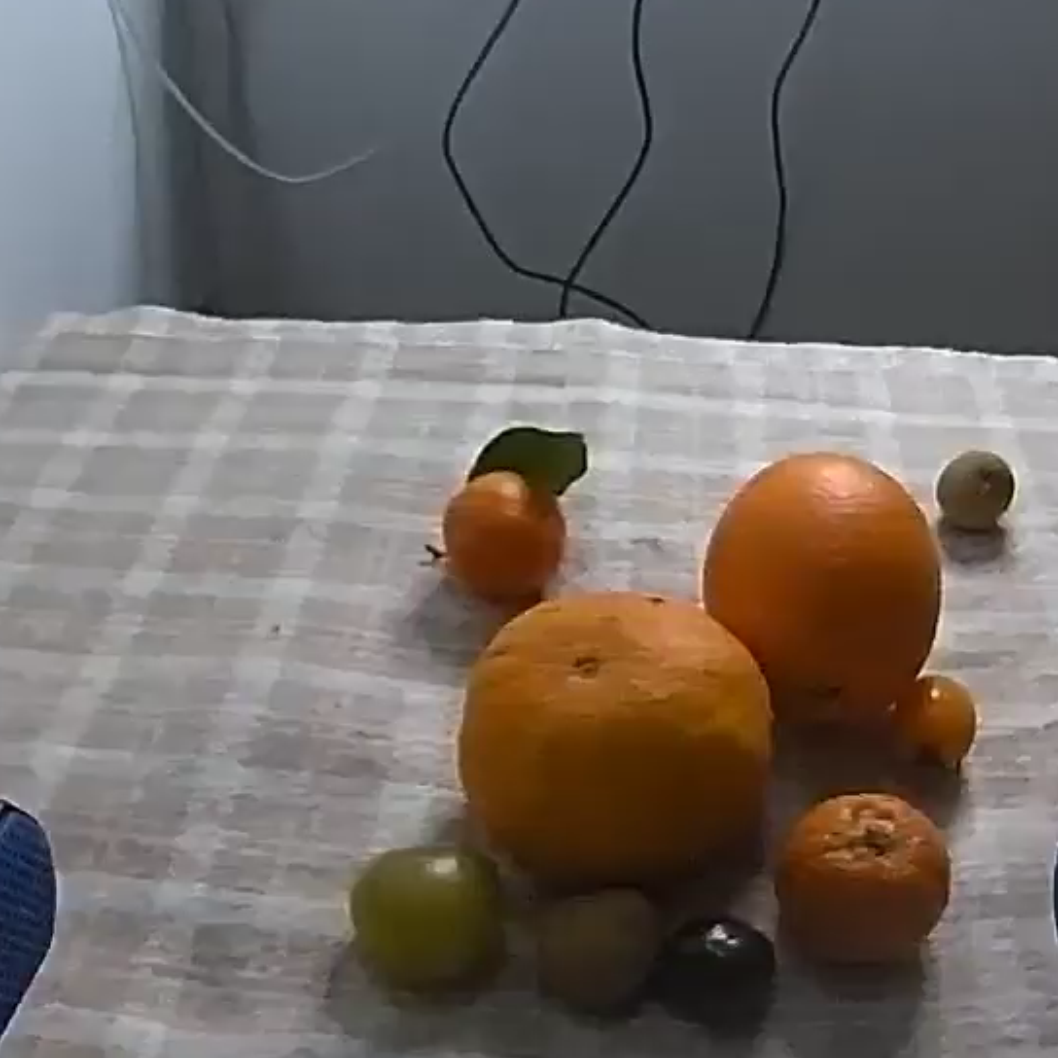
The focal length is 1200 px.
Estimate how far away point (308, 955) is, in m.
0.26
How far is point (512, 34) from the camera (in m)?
0.68
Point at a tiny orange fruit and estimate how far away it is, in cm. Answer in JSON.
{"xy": [854, 866], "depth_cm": 24.2}
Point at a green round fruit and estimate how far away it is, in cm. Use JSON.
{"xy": [423, 901], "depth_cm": 24.4}
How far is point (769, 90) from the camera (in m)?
0.69
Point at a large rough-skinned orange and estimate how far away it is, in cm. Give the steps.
Location: (617, 726)
Edges: (459, 740), (771, 740)
Size in pixels = 771 - 459 = 312 px
Real size: about 7.0 cm
Depth = focal length * real size / size in pixels = 1200 * 7.0 / 312 = 26.9 cm
